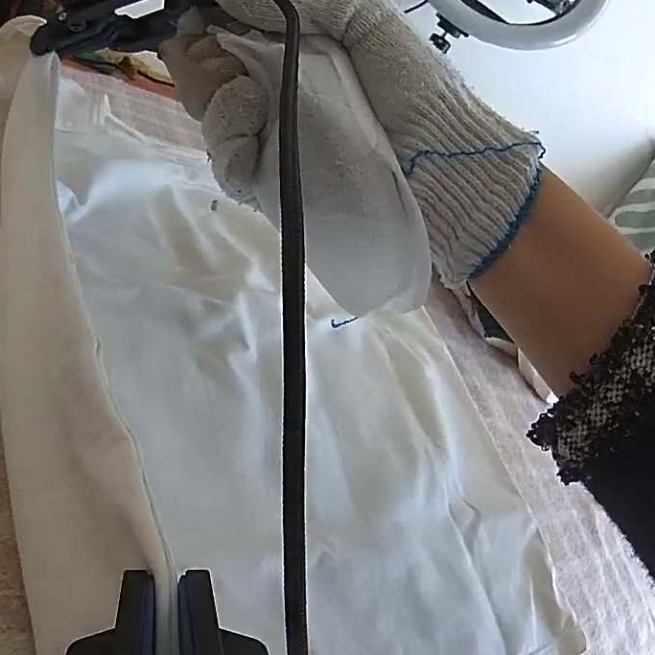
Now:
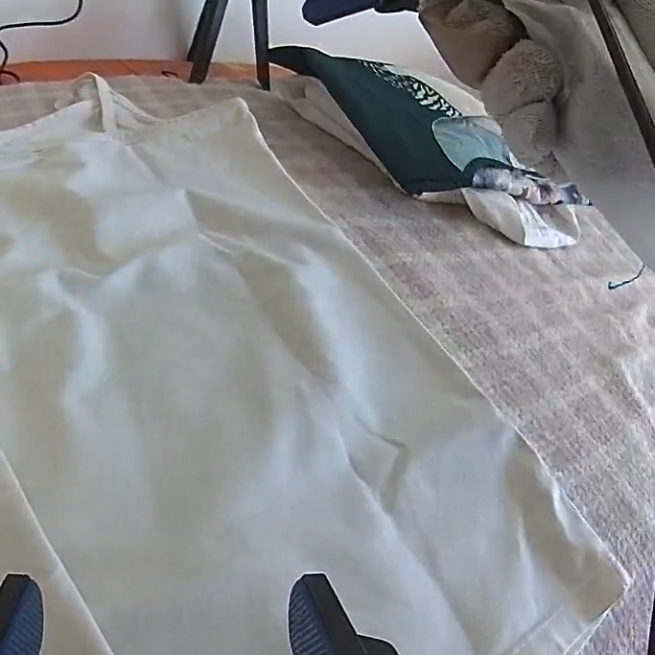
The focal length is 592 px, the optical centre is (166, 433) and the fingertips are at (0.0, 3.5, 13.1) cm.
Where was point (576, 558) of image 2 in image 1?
[561, 618]
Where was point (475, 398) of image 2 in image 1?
[516, 495]
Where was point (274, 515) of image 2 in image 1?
[416, 527]
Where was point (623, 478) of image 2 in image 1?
[585, 585]
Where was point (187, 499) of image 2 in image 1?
[368, 495]
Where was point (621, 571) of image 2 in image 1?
[584, 638]
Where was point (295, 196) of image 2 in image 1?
[421, 311]
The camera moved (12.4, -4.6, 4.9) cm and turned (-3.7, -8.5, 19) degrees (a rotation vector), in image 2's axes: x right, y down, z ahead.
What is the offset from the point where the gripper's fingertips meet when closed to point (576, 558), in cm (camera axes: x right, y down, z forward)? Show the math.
Match in image 1: (561, 618)
Lens distortion: too large to triangulate
Estimated depth: about 19.8 cm
Right of the camera: about 17.0 cm
Down from the camera: about 5.2 cm
Offset = (right, down, depth) - fingertips = (17.0, 5.2, 19.8) - (0.0, 3.5, 13.1) = (17.0, 1.7, 6.7) cm
Would the fingertips close on that exact spot? no
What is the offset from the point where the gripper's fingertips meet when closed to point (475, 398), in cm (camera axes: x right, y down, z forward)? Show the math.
Match in image 1: (516, 495)
Lens distortion: too large to triangulate
Estimated depth: about 23.9 cm
Right of the camera: about 13.8 cm
Down from the camera: about -1.6 cm
Offset = (right, down, depth) - fingertips = (13.8, -1.6, 23.9) - (0.0, 3.5, 13.1) = (13.8, -5.1, 10.8) cm
Would the fingertips close on that exact spot? no
